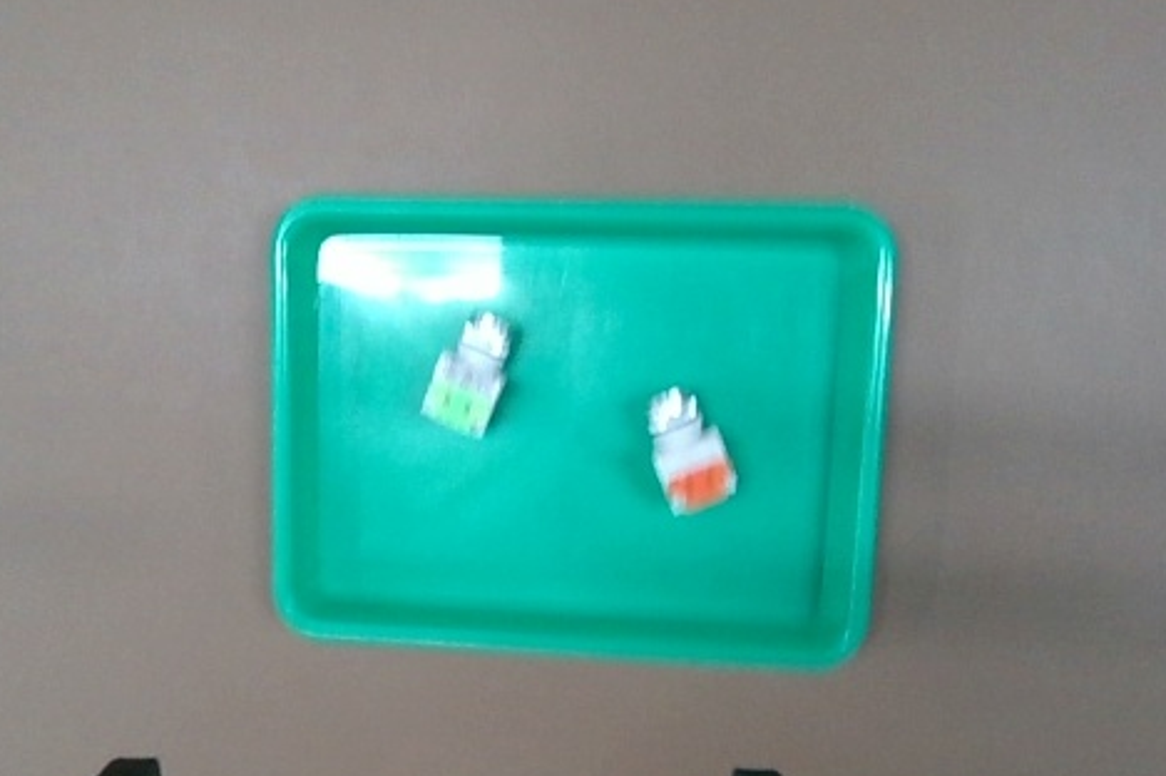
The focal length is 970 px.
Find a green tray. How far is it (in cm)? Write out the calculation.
Position in the image: (530, 535)
Endpoints: (274, 427), (880, 437)
Span in pixels = √((880 − 274)² + (437 − 427)²) = 606 px
Real span ≈ 33.6 cm
Depth = focal length × real span ÷ span in pixels = 970 × 33.6 ÷ 606 = 53.8 cm
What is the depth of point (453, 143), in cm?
54.0
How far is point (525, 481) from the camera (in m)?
0.563
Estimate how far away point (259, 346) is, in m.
0.566
